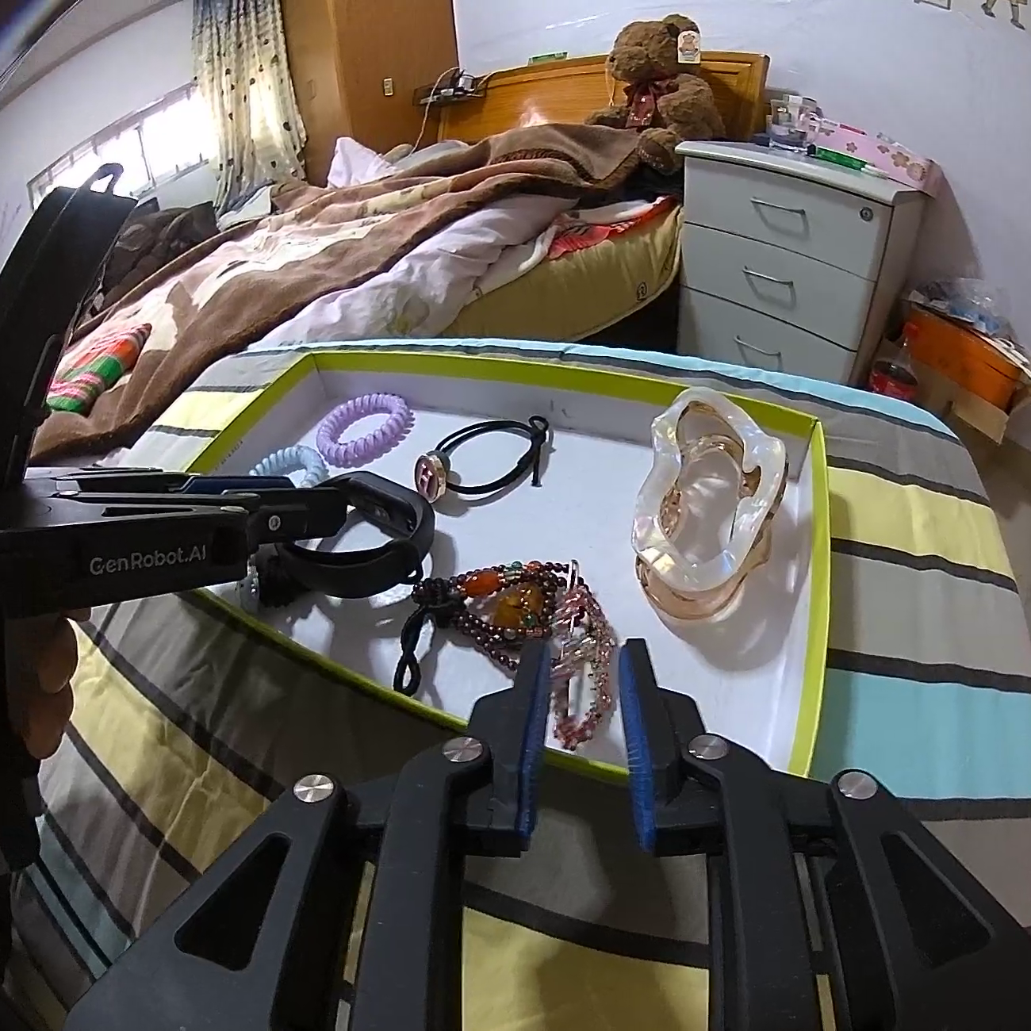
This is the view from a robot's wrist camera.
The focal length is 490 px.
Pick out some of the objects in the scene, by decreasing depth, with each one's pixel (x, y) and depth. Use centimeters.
1. orange box: [951, 348], 71.7 cm
2. gray drawer cabinet: [792, 264], 68.5 cm
3. brown blanket: [218, 298], 55.5 cm
4. purple spiral hair tie: [362, 451], 21.6 cm
5. black hair tie: [431, 479], 19.0 cm
6. black fitness wristband: [282, 572], 16.3 cm
7. brown beaded bracelet: [526, 608], 15.3 cm

